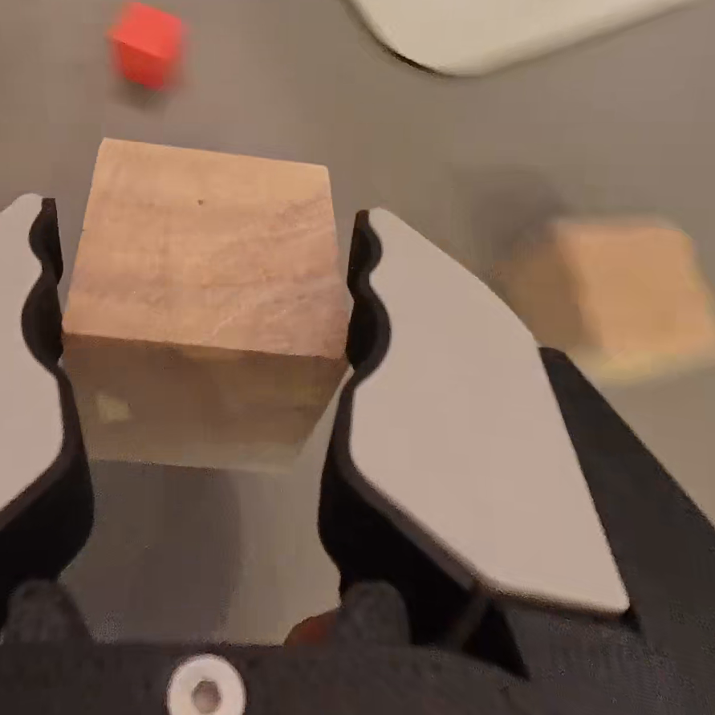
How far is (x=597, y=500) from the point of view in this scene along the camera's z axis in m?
0.082

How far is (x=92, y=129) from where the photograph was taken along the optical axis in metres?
0.214

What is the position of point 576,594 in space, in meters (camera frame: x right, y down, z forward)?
(0.019, 0.021, 0.073)

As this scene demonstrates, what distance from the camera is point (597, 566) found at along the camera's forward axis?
7.6 cm

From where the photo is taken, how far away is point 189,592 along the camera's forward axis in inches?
7.55

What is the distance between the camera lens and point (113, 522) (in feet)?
0.620

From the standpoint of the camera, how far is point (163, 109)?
0.224 meters

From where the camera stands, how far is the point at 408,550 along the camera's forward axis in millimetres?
74

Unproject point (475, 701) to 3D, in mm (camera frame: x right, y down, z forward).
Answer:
(8, 26, 59)

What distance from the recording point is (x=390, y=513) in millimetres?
75

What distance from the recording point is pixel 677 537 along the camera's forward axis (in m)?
0.080
